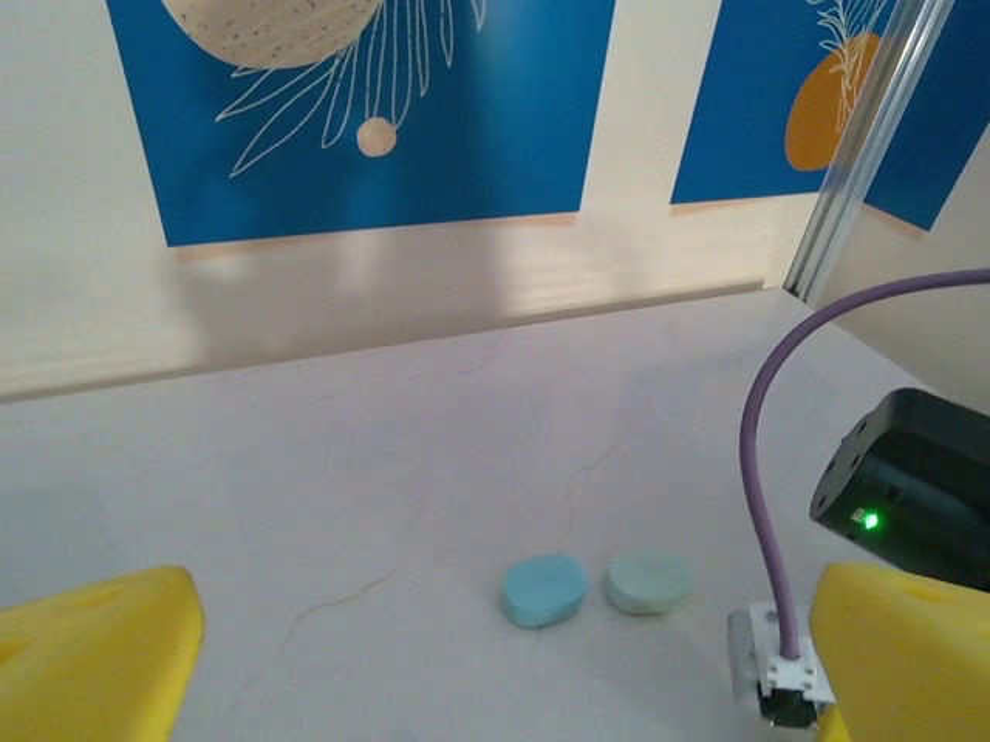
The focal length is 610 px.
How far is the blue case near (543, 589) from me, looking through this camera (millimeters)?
Its depth is about 405 mm.
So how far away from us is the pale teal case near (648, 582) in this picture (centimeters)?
The camera is 42.0 cm from the pale teal case near (648, 582).
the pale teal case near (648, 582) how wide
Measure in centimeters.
About 6.1 cm.
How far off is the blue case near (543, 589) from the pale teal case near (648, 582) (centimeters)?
I'd say 7.6 cm.
